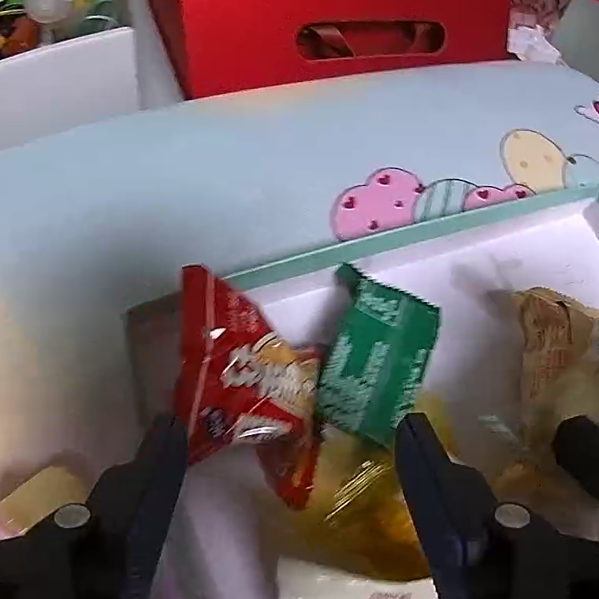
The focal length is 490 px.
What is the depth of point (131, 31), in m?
0.266
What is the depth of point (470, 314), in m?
0.235
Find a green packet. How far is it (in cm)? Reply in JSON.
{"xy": [374, 369], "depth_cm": 18.9}
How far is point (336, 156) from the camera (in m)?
0.282
